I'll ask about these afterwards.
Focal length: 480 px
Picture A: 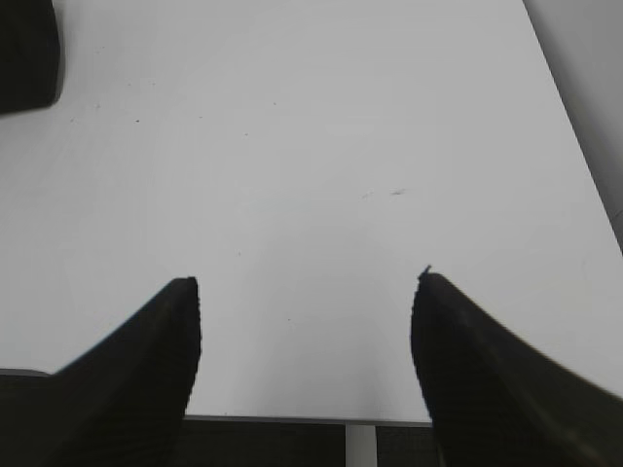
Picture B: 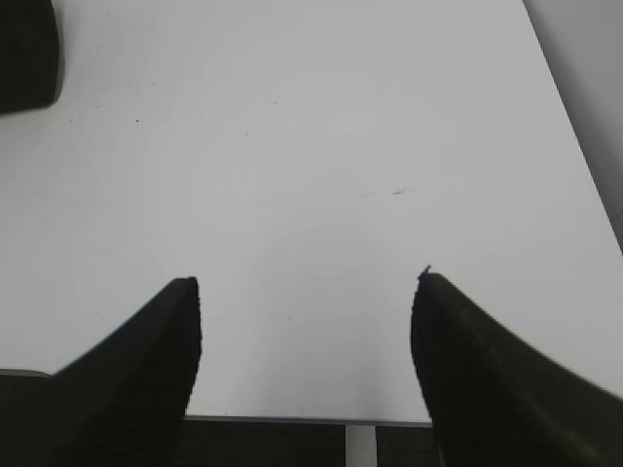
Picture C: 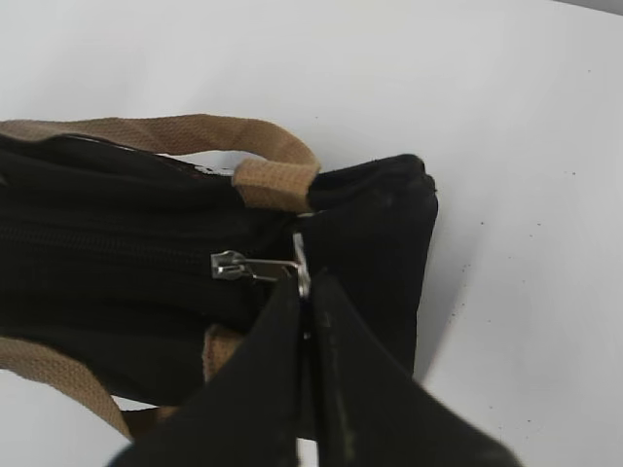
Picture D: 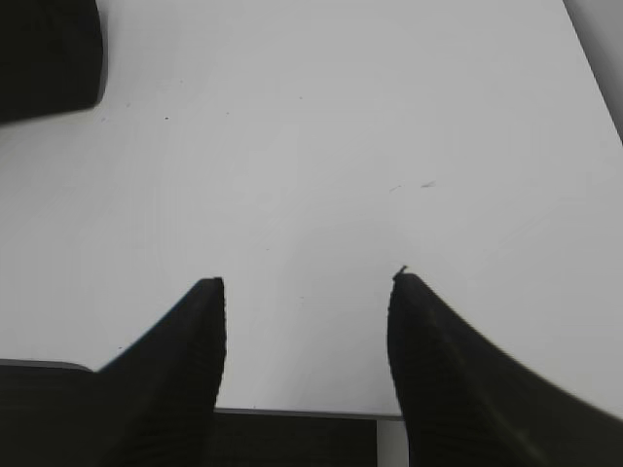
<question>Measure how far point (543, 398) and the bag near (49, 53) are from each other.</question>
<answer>It's about 431 millimeters.</answer>
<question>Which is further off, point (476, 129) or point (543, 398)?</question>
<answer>Looks like point (476, 129).</answer>
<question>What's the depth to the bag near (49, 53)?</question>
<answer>I'd say 387 millimeters.</answer>
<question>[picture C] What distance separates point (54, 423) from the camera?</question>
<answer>Estimated at 351 millimeters.</answer>
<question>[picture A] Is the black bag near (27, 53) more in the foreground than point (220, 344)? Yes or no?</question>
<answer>no</answer>
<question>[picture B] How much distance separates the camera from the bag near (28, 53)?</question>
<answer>The bag near (28, 53) sits about 380 millimeters away.</answer>
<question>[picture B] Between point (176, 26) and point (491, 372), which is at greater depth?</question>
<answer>Point (176, 26) is more distant.</answer>
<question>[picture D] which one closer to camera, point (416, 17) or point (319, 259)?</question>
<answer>Point (319, 259) is closer to the camera.</answer>
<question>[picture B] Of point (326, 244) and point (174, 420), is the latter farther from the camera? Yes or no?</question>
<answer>no</answer>
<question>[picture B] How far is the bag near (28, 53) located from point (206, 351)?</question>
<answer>Around 276 millimeters.</answer>
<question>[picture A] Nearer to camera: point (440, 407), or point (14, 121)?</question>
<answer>Pretty sure it's point (440, 407).</answer>
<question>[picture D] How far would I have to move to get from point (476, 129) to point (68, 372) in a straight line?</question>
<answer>Estimated: 352 millimeters.</answer>
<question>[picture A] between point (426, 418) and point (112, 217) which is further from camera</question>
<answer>Point (112, 217) lies farther out.</answer>
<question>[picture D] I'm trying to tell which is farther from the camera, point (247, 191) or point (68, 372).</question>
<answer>Point (247, 191) is farther.</answer>
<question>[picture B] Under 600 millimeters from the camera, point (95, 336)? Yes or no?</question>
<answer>yes</answer>
